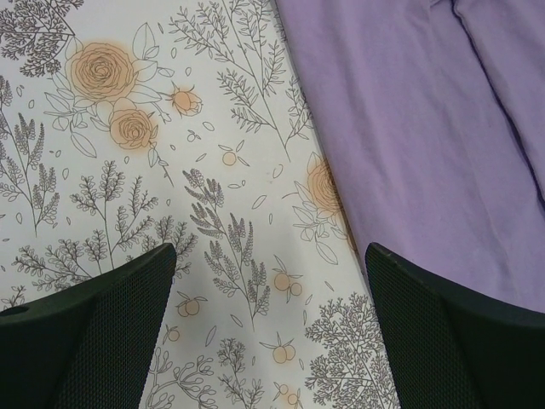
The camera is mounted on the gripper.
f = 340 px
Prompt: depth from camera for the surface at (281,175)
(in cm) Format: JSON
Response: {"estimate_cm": 22.8}

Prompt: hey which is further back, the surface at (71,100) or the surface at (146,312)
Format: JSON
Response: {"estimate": "surface at (71,100)"}

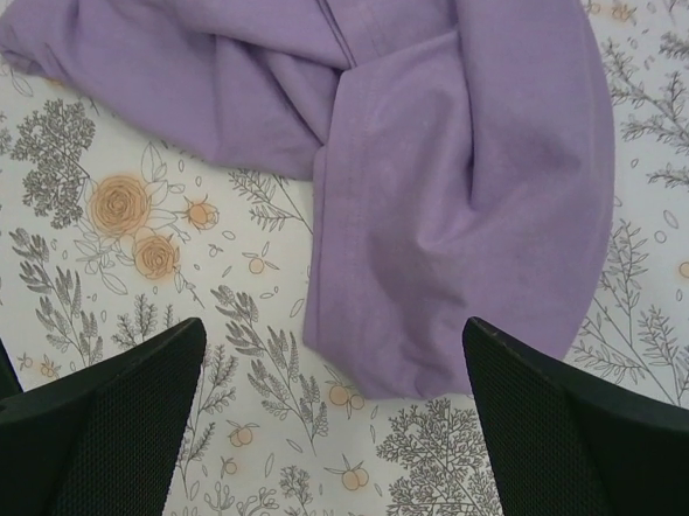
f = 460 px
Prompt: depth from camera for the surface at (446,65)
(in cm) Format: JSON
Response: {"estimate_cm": 23.4}

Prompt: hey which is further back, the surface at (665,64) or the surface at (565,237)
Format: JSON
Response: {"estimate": "surface at (665,64)"}

